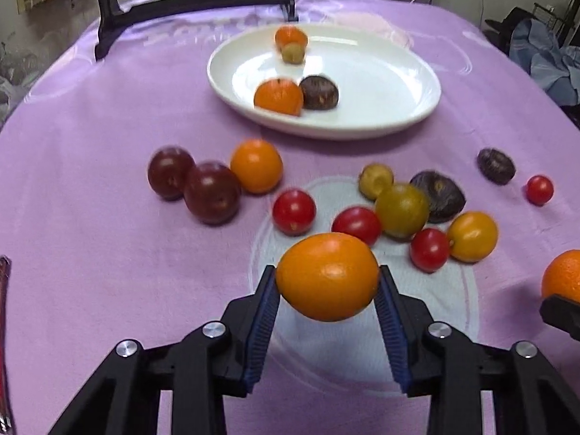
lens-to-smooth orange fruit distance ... 10 centimeters
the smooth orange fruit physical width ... 4 centimeters
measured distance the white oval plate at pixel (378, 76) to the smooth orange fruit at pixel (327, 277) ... 31 centimeters
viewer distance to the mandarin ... 11 centimeters
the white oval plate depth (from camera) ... 34 centimeters
